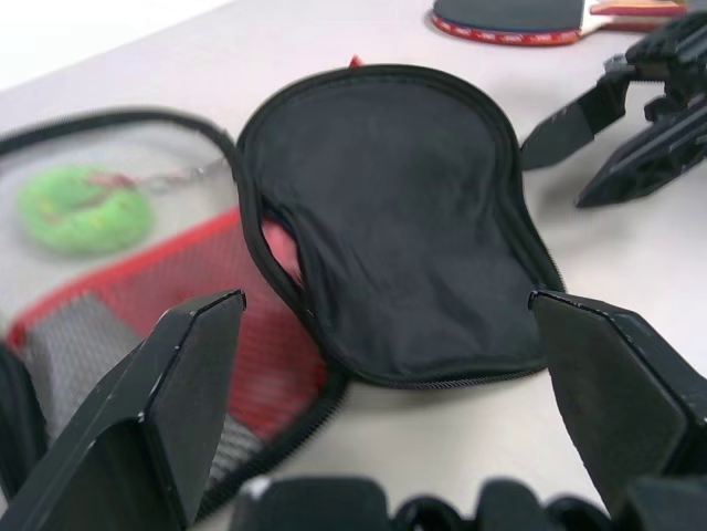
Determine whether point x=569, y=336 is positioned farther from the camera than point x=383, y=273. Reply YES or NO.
NO.

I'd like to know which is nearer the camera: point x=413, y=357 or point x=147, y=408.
point x=147, y=408

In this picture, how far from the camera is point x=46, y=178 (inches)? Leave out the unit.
10.9

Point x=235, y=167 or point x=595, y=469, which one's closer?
point x=595, y=469

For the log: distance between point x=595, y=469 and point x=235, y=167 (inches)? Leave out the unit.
9.5

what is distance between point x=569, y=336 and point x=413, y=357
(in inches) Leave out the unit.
3.7

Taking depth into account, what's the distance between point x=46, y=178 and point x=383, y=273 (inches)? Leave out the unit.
9.0

